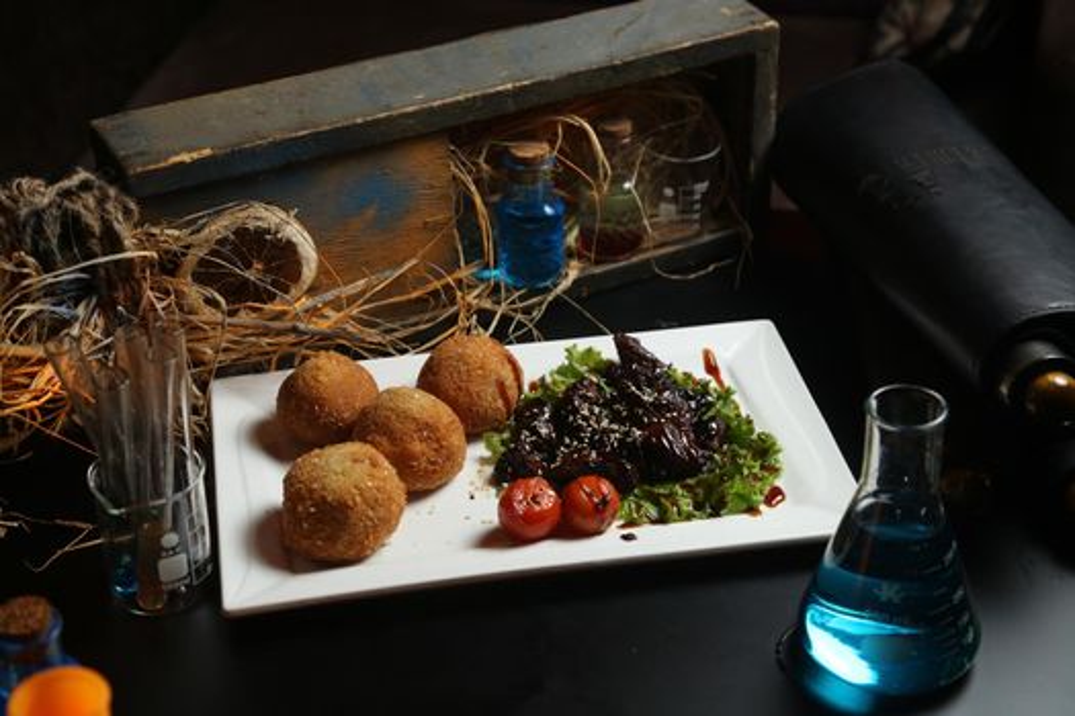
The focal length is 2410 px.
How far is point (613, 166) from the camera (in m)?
1.415
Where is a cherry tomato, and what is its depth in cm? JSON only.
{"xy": [529, 508], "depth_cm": 115.1}
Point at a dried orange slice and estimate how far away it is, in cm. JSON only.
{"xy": [252, 256], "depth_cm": 131.7}
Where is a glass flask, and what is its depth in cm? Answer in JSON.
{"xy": [887, 569], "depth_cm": 106.0}
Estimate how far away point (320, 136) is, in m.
1.292
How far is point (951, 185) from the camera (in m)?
1.297
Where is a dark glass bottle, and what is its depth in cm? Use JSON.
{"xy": [529, 219], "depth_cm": 139.3}
